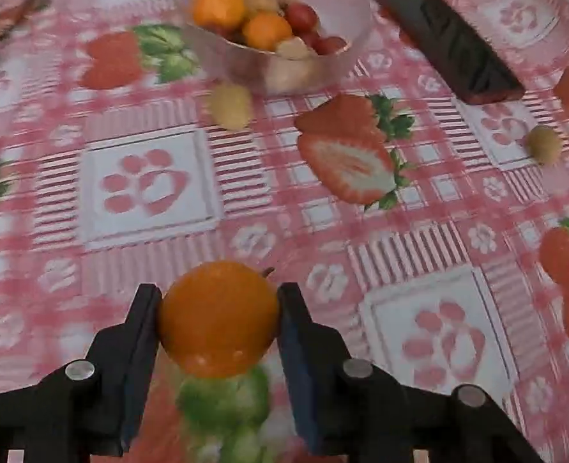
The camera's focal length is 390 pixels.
Operator: Tell me if the strawberry-print tablecloth at (149, 188) is farther away than the orange at (219, 320).
Robot: yes
Operator: Depth ordering question: the dark phone at (449, 45) in front of the spot at pixel (25, 288) relative to the camera?
Robot: no
Operator: Which one is more distant from the lens: the spot at pixel (286, 175) or the spot at pixel (127, 43)?
Robot: The spot at pixel (127, 43) is farther.
Operator: What's the distance to the spot at pixel (334, 259) from the camera position?
Robot: 18.9 centimeters from the camera.
Operator: depth of the spot at pixel (347, 222)
Robot: The spot at pixel (347, 222) sits about 20.0 centimeters away.
Operator: Camera-to-spot at pixel (9, 274) range?
Robot: The camera is 16.4 centimeters from the spot at pixel (9, 274).
Operator: How far from the camera would you say the spot at pixel (361, 64) is?
Robot: 26.4 centimeters, roughly.
